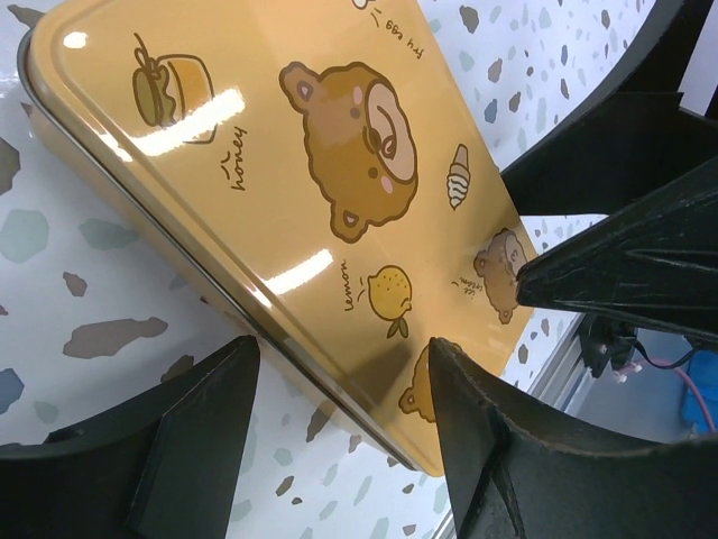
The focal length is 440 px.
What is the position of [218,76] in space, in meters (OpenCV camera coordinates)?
(-0.036, -0.048, 0.106)

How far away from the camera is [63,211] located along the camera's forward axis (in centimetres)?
13.2

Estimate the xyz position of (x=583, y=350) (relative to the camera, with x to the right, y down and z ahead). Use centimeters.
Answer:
(21.4, 7.6, 42.8)

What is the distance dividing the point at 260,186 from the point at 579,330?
39.2 cm

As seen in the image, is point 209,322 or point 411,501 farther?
point 411,501

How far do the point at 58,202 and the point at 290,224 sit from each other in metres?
0.072

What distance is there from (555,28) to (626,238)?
0.276 m

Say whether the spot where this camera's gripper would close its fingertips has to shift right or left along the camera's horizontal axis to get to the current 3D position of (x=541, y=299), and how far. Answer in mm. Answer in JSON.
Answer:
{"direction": "right", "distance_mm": 68}

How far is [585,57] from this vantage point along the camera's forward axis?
37.4 centimetres

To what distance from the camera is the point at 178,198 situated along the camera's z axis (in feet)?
0.332

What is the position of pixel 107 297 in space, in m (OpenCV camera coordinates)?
(-0.085, 0.008, 0.142)

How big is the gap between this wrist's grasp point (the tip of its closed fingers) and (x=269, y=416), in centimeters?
6.6

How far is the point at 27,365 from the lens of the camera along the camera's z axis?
0.129 meters

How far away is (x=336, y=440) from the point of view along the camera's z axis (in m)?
0.219

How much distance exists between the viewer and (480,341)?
184 mm

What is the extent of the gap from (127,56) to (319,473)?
0.623 feet

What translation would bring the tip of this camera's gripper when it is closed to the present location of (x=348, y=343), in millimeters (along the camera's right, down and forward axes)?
(3, -3, -11)

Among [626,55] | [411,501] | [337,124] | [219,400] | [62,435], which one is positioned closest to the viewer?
[62,435]

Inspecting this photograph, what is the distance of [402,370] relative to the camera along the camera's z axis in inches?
6.05

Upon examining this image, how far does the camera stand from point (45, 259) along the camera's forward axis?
130 mm

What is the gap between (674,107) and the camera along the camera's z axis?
18.3 centimetres

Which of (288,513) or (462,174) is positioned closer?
(462,174)

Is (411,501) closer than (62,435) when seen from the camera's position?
No

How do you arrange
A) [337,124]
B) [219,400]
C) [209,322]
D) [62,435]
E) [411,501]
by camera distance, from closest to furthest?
[62,435]
[219,400]
[337,124]
[209,322]
[411,501]

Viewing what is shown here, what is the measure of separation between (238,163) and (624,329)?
47.4cm

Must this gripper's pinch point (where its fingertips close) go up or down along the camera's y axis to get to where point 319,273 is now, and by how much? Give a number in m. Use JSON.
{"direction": "up", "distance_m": 0.024}

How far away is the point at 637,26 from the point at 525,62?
0.251 meters
